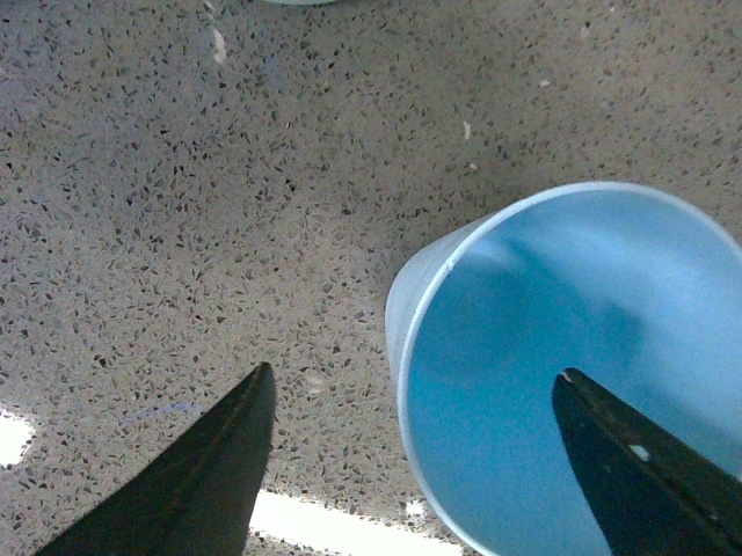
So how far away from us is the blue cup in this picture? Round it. about 5 inches
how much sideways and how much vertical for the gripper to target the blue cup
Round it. right by 2 inches, then up by 0 inches
